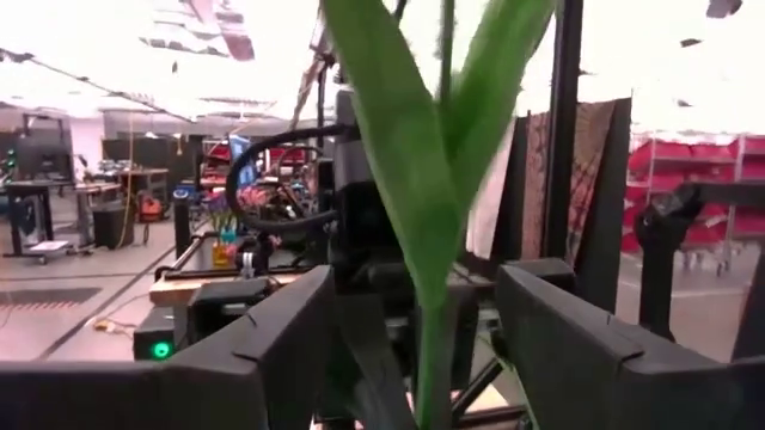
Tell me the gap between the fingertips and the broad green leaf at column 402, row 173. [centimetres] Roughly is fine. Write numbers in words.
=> Three centimetres
